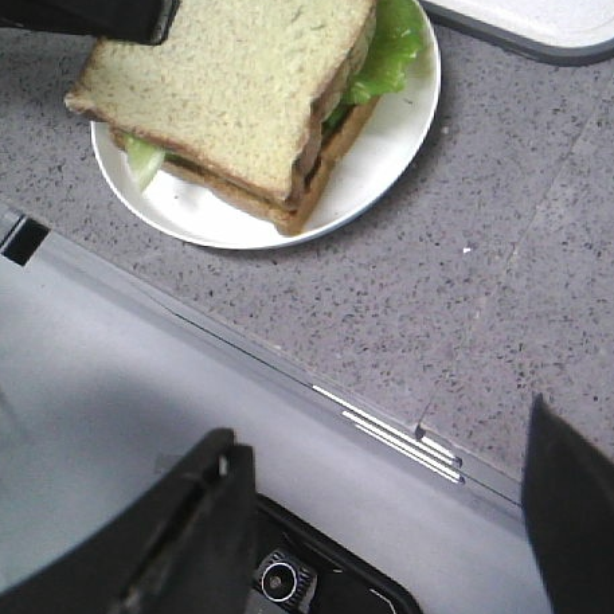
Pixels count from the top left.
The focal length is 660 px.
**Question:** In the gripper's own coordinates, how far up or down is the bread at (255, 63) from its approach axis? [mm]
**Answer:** Shift 62 mm up.

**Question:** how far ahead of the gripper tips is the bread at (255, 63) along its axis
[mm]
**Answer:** About 202 mm, forward only.

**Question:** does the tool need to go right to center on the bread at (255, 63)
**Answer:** no

